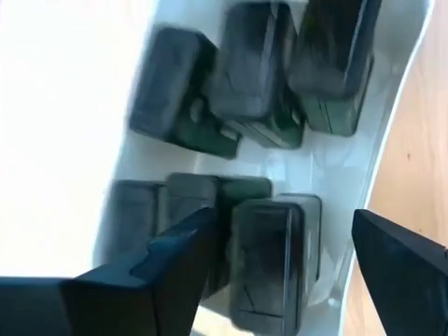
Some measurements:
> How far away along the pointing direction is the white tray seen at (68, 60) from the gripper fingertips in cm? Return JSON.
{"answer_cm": 20.5}
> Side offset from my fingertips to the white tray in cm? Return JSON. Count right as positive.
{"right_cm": -18.9}
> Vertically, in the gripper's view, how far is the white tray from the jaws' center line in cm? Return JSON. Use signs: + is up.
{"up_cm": 5.8}
